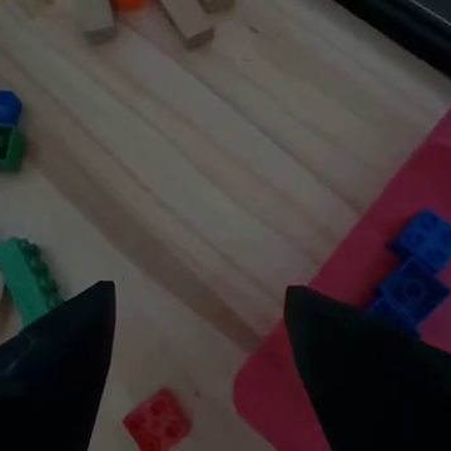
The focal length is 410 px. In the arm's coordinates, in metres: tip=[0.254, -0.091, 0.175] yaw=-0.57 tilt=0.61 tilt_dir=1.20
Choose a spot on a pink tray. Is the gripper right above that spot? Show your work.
Pink tray: at (426, 315)
Going straight down, the gripper lands at: (217, 314)
Offset right in the image ≈ 0.130 m
Offset up in the image ≈ -0.001 m
Image right, in the arm's axes = (cos(yaw), sin(yaw)) = (cos(-0.57), sin(-0.57)) = (0.842, -0.540)
Image up, in the arm's axes = (-sin(yaw), cos(yaw)) = (0.540, 0.842)
Move = offset right × image right + offset up × image up = 0.130 × (0.842, -0.540) + (-0.001) × (0.540, 0.842) = (0.109, -0.071) m
Goal = tip + move = (0.254, -0.091) + (0.109, -0.071) = (0.363, -0.162) m
Length of the move = √(0.109² + (-0.071)²) = 0.130 m
Lined up (within 0.02 m)? 0.130 ≥ 0.02, so no
